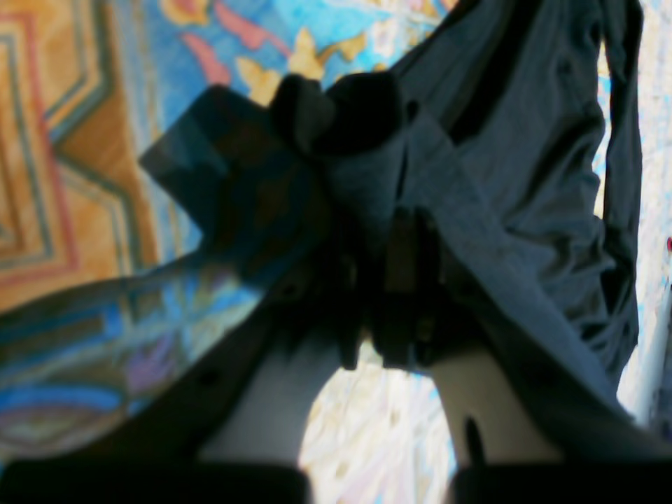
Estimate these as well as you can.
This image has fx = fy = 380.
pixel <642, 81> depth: 42.5 centimeters
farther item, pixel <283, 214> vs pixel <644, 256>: pixel <644, 256>
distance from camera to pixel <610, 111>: 30.7 centimeters
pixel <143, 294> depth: 9.8 centimeters
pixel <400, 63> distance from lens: 14.6 centimeters
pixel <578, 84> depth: 23.5 centimeters
